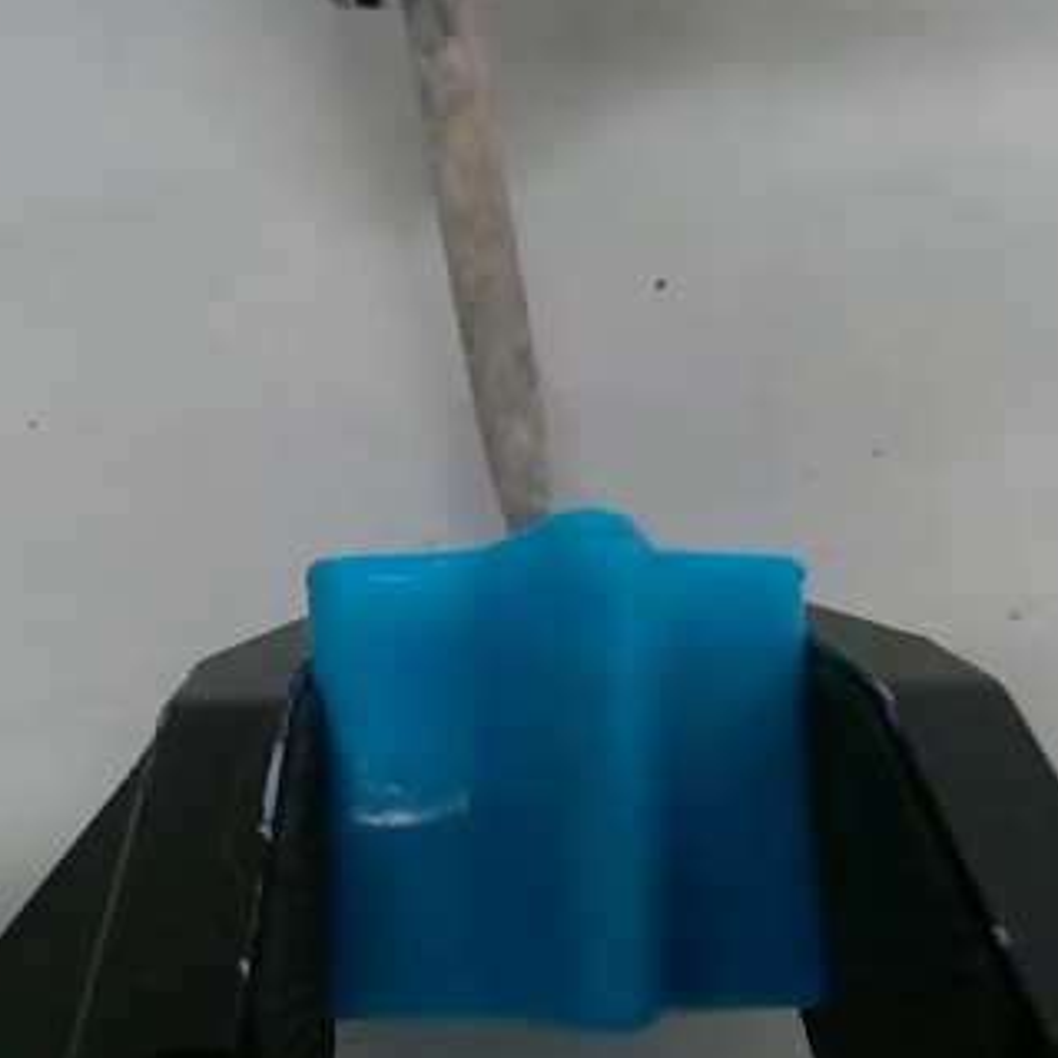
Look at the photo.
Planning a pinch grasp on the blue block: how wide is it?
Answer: 0.029 m
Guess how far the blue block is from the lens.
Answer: 0.077 m
